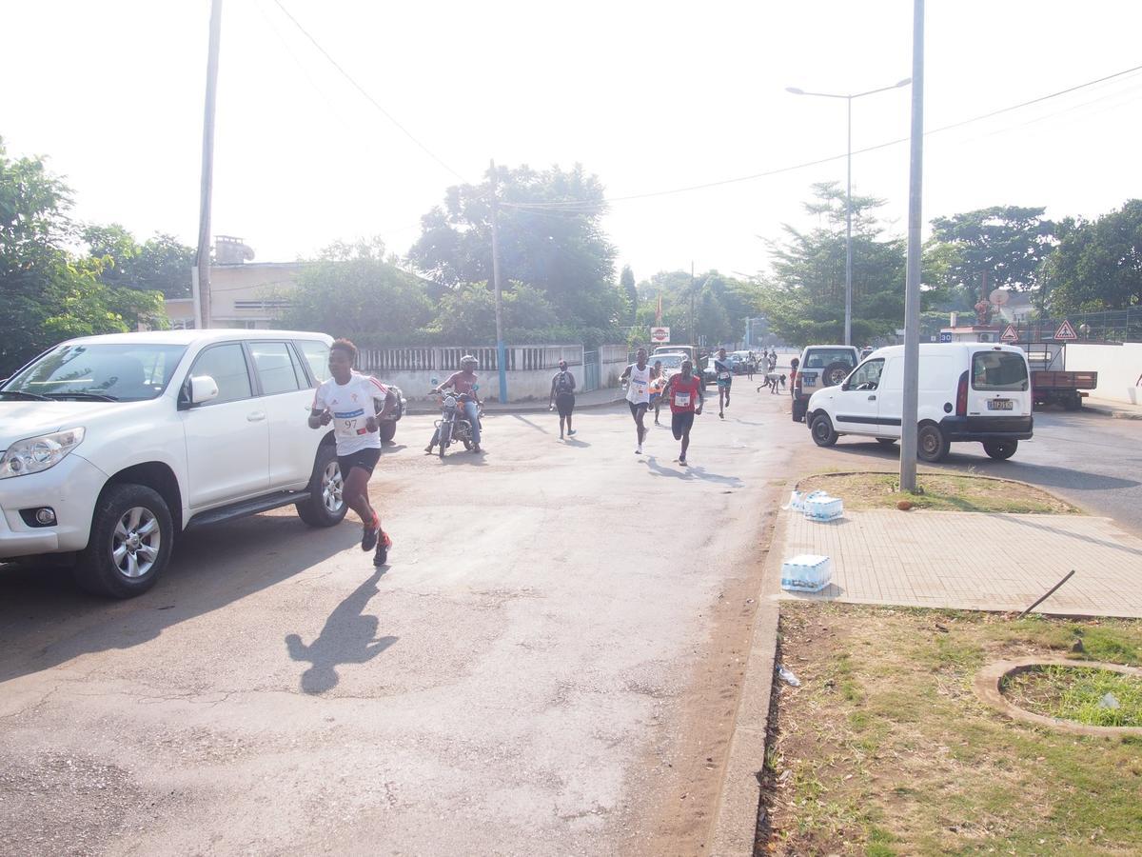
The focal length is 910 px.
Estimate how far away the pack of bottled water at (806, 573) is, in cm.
648.0
